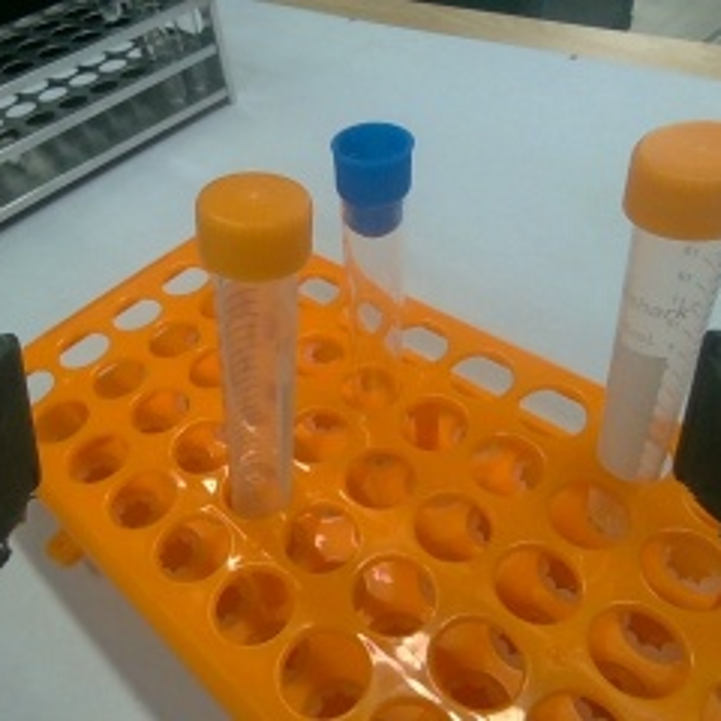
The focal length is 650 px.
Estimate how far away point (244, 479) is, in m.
0.155
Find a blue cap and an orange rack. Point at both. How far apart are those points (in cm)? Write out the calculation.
Blue cap: pixel (374, 145), depth ≈ 13.1 cm
Orange rack: pixel (476, 581), depth ≈ 14.5 cm
Difference across the image ≈ 9.5 cm
Depth difference = 14.5 − 13.1 = 1.4 cm
Straight-line distance = √(difference across the image² + depth difference²) = √(9.5² + 1.4²) = 9.6 cm
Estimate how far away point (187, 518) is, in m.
0.167
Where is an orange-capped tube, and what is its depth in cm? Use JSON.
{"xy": [701, 169], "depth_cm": 10.2}
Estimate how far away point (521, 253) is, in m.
0.298
